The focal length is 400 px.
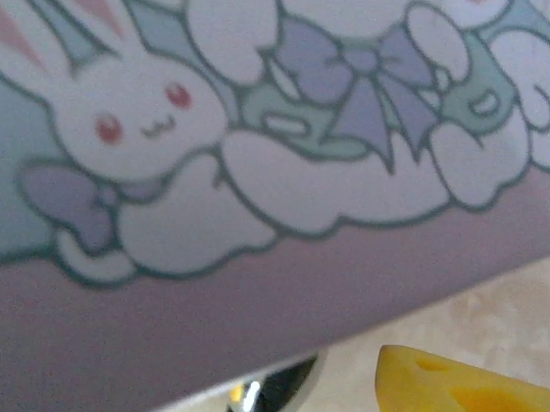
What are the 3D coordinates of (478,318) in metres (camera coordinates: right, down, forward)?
(0.075, 0.042, 0.149)

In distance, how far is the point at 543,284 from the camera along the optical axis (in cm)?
16.8

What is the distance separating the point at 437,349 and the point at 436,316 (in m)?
0.011

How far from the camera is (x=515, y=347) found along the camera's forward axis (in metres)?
0.155

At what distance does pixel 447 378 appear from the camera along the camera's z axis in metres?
0.073

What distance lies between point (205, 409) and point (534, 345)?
0.440 ft

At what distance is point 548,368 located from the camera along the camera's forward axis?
0.161 meters

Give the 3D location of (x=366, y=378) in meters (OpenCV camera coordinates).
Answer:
(0.029, 0.054, 0.124)

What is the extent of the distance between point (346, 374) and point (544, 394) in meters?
0.061

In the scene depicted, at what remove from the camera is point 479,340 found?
0.483 feet

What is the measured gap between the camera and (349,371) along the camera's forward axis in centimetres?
12.2

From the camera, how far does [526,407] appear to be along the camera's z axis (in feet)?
0.214

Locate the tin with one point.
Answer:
(248,122)

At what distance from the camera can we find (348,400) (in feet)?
0.394
